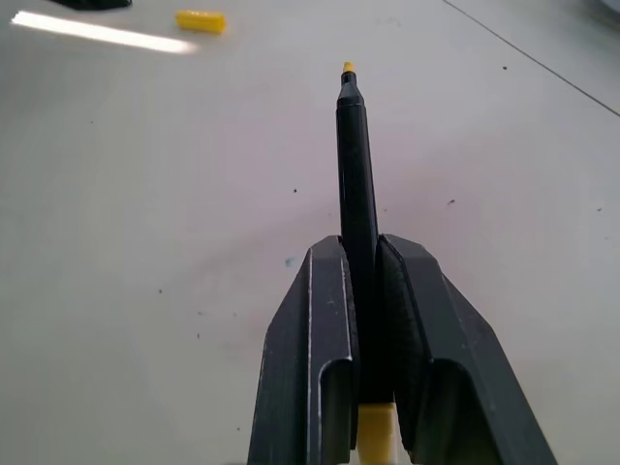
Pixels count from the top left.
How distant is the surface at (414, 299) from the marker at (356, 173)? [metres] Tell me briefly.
Roughly 0.046 meters in a straight line.

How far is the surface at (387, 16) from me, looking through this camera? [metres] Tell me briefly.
0.288 meters from the camera.

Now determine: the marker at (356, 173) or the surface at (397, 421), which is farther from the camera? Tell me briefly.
The marker at (356, 173), by depth.

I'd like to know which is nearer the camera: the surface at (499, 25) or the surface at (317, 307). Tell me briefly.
The surface at (317, 307), by the look of it.

